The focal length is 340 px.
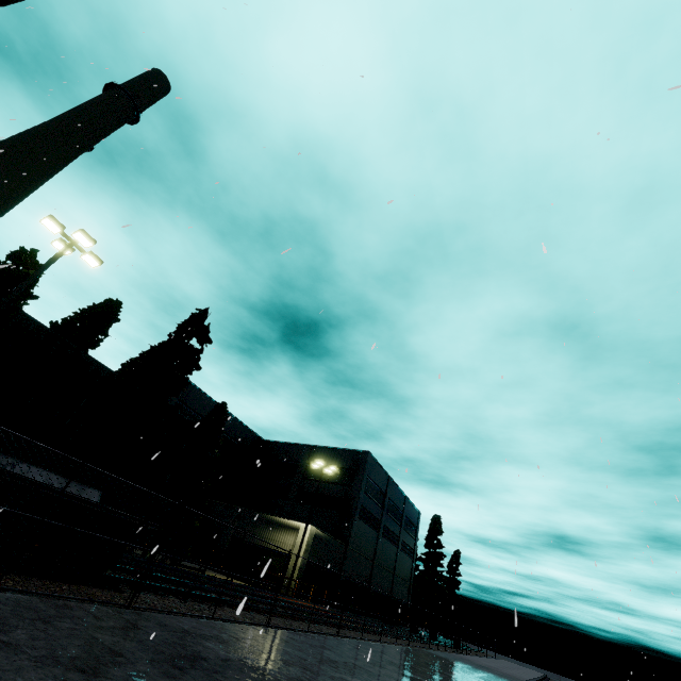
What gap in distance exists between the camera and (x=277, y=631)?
9.90 meters

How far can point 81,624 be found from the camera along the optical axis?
4.99 m

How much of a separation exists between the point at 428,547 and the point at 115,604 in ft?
247

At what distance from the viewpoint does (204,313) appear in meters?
23.8

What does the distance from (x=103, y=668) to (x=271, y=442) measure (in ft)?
148

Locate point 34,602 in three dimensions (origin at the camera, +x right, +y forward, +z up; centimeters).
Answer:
(-469, 522, -402)

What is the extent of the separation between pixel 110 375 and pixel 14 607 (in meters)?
4.70

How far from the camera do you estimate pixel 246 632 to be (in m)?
8.30

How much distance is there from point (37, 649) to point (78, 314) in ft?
96.5

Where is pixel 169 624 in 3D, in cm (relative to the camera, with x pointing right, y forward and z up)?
(-334, 667, -555)

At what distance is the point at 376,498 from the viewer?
41906 mm

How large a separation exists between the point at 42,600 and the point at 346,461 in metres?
37.1

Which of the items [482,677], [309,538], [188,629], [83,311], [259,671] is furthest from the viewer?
[309,538]

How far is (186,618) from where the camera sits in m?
7.62

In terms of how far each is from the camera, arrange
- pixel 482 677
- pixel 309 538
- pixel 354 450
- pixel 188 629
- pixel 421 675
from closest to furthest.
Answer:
pixel 188 629, pixel 421 675, pixel 482 677, pixel 309 538, pixel 354 450

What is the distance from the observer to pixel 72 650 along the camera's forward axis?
4000 millimetres

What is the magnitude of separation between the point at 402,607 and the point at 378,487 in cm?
1237

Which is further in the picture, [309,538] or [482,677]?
[309,538]

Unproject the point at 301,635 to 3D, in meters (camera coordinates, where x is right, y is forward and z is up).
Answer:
(-1.21, 10.62, -9.21)

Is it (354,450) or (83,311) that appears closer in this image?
(83,311)

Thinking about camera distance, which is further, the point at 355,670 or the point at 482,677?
the point at 482,677

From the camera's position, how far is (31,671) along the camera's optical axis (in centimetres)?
323

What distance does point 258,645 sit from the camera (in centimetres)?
740
